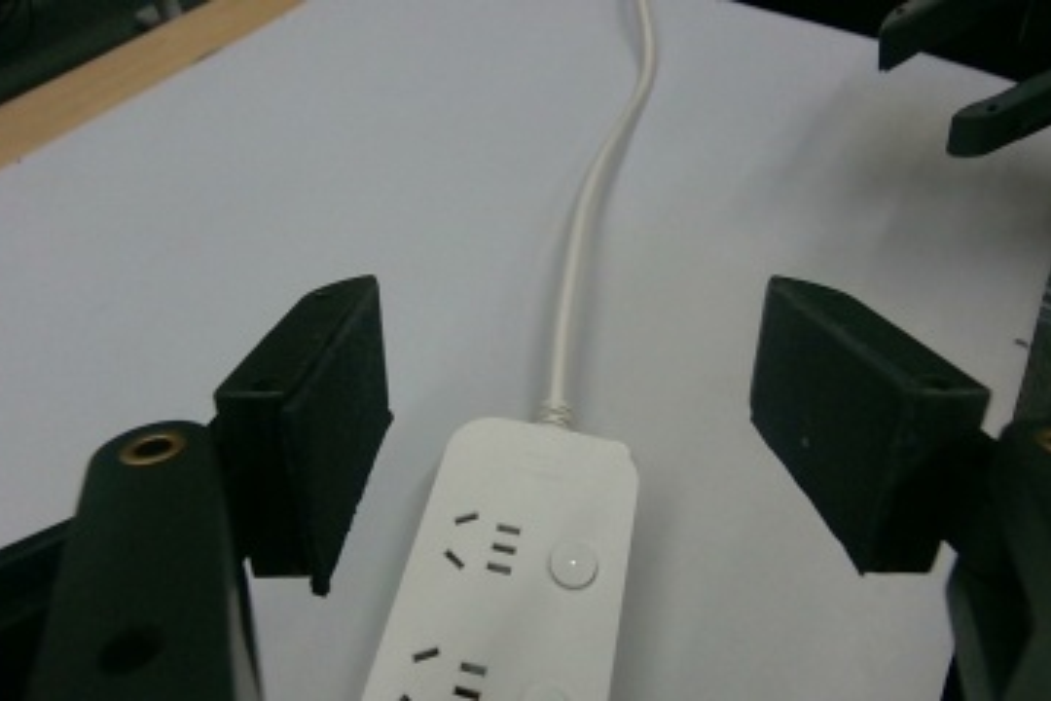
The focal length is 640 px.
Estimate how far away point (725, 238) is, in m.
0.326
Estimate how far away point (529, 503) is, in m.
0.211
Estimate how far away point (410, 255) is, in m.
0.319
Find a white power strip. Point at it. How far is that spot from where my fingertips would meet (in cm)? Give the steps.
Where the fingertips would meet: at (585, 362), depth ≈ 11.2 cm
White power strip: at (500, 635), depth ≈ 18.8 cm
Forward = object depth − fingertip depth = 18.8 − 11.2 = 7.6 cm
Right of the fingertips ≈ -1.8 cm
Down from the fingertips ≈ 8.2 cm
Distance = √(forward² + right² + down²) = √(7.6² + (-1.8)² + 8.2²) = 11.3 cm
